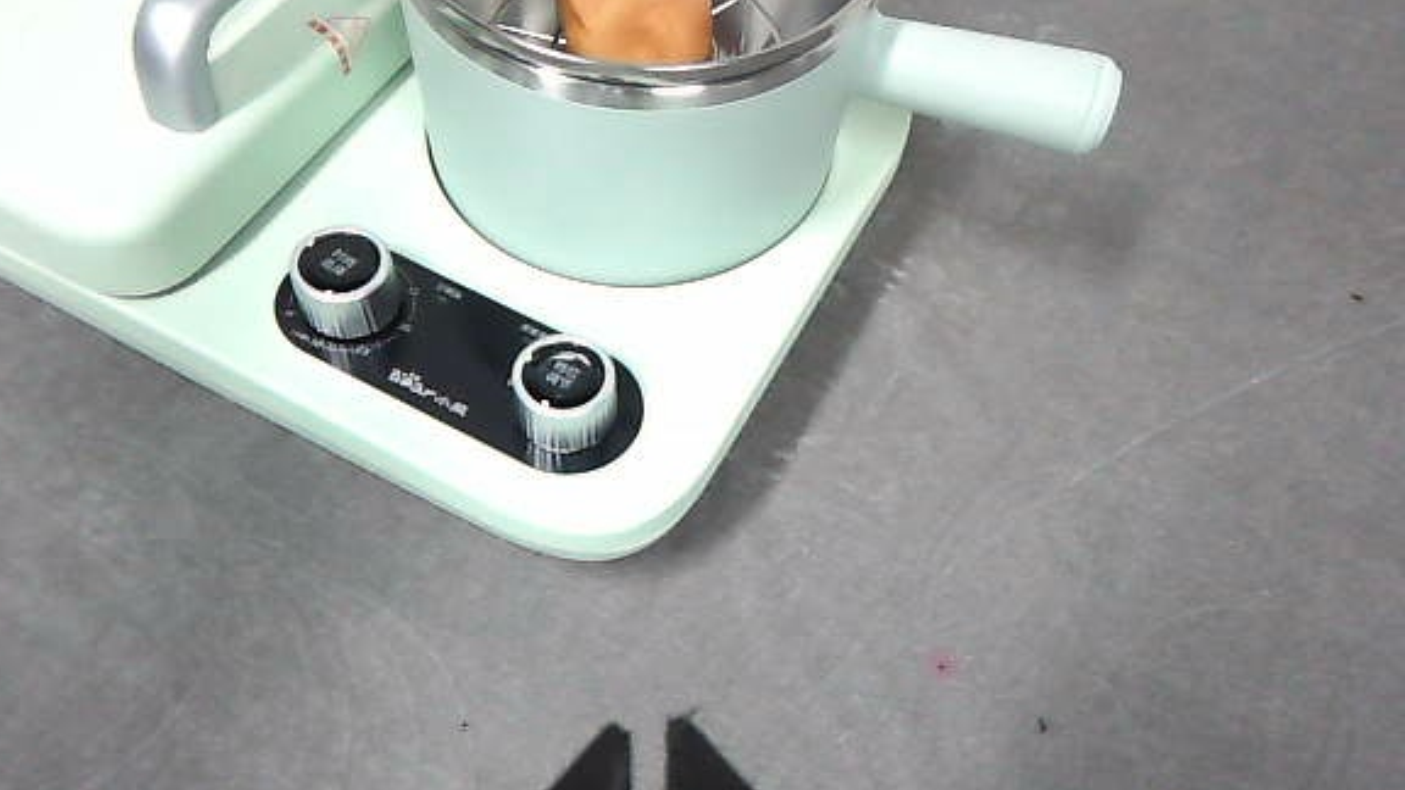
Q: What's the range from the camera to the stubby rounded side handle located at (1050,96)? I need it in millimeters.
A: 352 millimeters
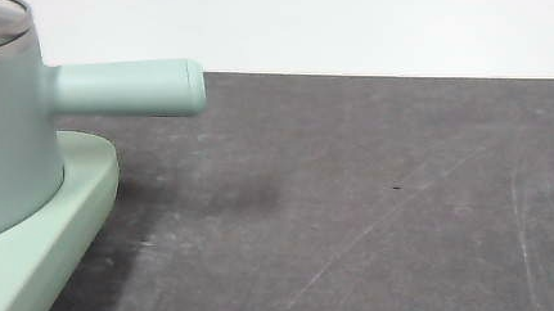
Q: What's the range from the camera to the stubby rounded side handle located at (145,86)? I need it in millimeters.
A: 310 millimeters
